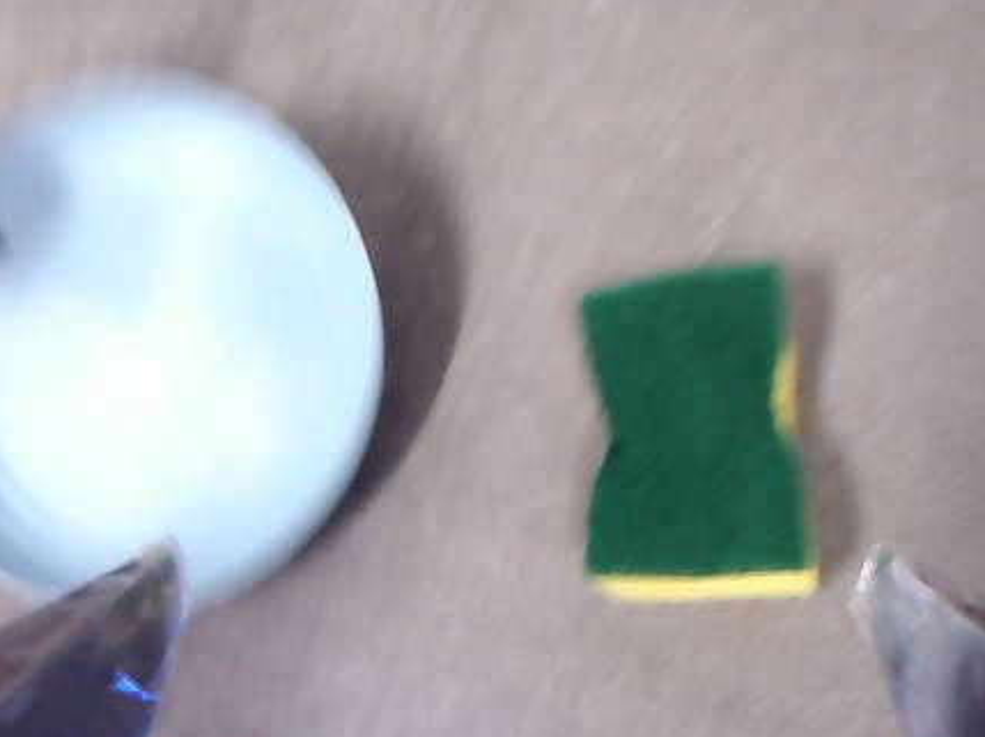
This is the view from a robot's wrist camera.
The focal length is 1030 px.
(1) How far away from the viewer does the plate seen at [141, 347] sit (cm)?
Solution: around 43.3 cm
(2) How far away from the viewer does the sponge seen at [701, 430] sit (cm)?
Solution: around 31.5 cm
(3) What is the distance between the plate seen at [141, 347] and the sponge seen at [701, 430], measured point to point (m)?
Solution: around 0.246 m
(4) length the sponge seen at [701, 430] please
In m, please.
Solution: around 0.103 m
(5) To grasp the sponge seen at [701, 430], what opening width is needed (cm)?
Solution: around 5.9 cm
